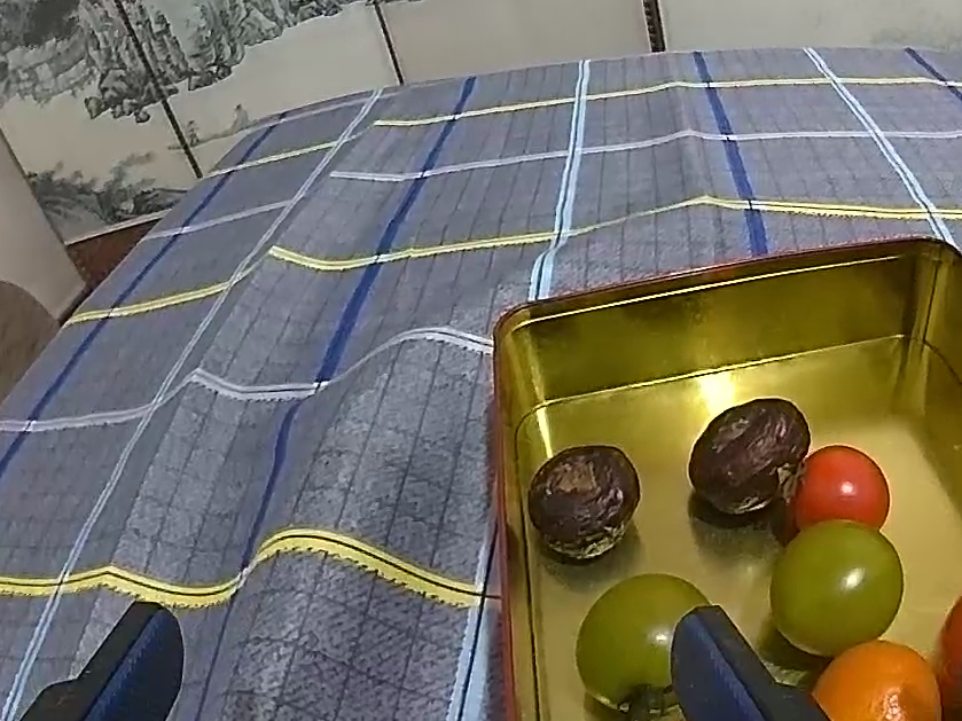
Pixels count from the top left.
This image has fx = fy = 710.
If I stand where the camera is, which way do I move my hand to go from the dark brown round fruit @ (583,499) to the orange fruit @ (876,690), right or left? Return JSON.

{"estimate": "right"}

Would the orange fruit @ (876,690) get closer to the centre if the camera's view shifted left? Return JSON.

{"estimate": "no"}

